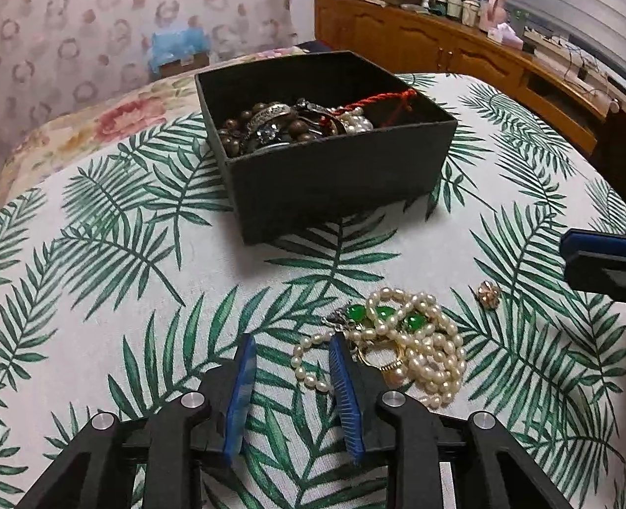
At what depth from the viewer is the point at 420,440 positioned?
6.1 centimetres

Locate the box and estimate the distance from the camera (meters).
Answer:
[344, 188], 0.153 meters

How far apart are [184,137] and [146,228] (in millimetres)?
101

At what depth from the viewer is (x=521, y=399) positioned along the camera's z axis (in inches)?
4.41

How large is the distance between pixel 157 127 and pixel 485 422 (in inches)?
11.87

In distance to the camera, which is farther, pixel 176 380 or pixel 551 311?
pixel 551 311

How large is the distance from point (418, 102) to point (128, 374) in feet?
0.727

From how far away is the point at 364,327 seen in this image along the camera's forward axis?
0.433 ft

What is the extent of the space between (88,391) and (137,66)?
2.000 meters

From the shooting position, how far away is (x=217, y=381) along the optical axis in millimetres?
88

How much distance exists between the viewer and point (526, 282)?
15.2 cm

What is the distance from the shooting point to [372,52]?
1.492 metres

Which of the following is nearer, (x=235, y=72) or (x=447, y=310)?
(x=447, y=310)

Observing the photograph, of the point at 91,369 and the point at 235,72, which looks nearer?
the point at 91,369

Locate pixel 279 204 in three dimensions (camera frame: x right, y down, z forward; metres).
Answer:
(-0.016, -0.024, 0.143)

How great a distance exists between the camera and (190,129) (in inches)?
9.08

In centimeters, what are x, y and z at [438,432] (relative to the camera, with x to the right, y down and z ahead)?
(3.6, 4.9, 6.9)

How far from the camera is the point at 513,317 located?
13.9cm
